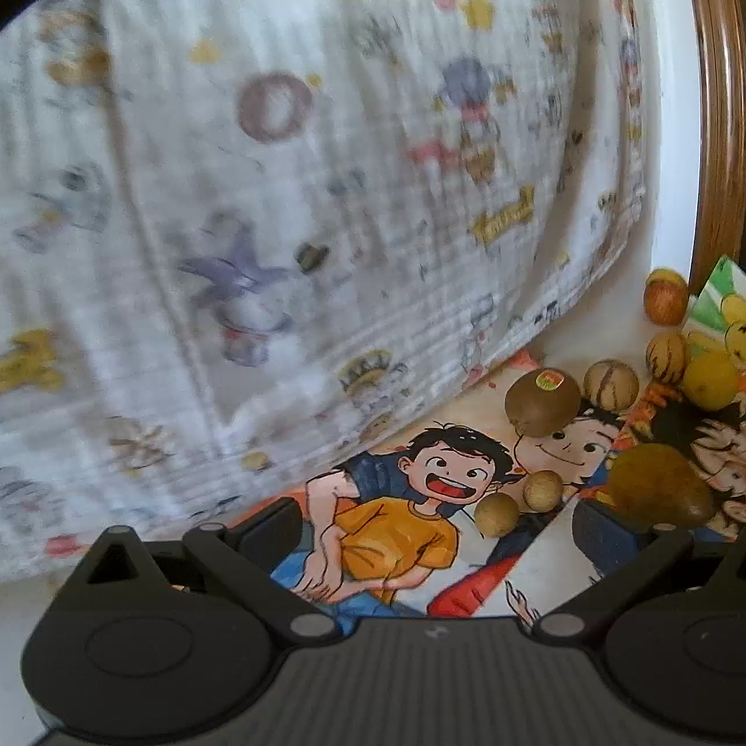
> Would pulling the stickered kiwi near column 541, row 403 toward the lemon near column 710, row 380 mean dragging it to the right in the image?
yes
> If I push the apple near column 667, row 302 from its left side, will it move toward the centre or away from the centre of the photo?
away from the centre
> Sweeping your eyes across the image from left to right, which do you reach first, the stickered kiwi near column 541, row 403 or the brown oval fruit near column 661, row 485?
the stickered kiwi
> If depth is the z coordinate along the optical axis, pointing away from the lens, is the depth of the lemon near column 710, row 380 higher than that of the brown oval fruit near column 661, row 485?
yes
